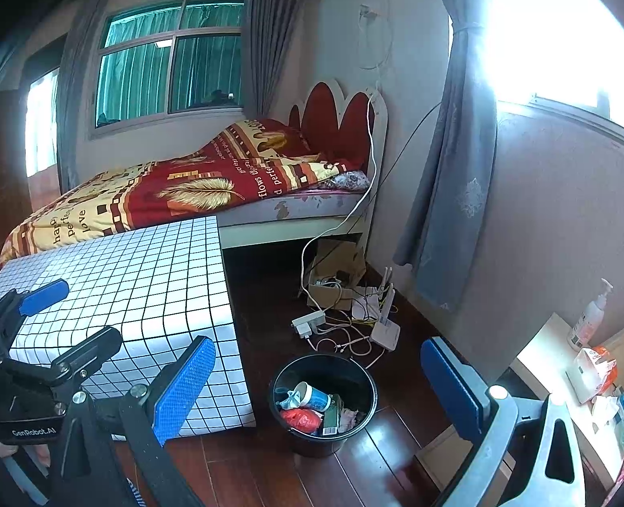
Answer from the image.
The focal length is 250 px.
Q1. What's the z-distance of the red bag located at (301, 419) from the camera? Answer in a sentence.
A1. The camera sees the red bag located at (301, 419) at a depth of 48.8 cm.

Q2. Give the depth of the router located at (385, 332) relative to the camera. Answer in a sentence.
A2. The router located at (385, 332) is at a depth of 92.0 cm.

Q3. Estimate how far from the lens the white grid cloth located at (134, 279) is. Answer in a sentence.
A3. From the viewpoint of this photo, the white grid cloth located at (134, 279) is 47.2 cm away.

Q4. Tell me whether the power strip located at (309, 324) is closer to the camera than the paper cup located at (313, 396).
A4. No

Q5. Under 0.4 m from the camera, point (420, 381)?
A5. No

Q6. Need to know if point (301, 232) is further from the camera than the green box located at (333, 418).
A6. Yes

